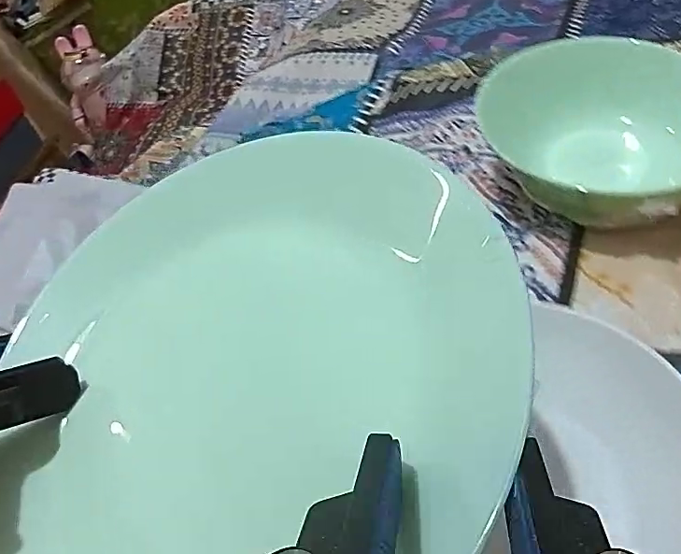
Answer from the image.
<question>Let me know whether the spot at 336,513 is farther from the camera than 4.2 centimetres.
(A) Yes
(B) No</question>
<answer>A</answer>
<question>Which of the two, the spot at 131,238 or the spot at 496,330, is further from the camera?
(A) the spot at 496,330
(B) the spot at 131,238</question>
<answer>B</answer>
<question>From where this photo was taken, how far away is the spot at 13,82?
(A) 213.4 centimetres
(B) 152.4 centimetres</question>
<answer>B</answer>
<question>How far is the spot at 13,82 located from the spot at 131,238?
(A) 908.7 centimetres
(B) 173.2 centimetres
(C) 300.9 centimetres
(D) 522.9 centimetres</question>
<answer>B</answer>
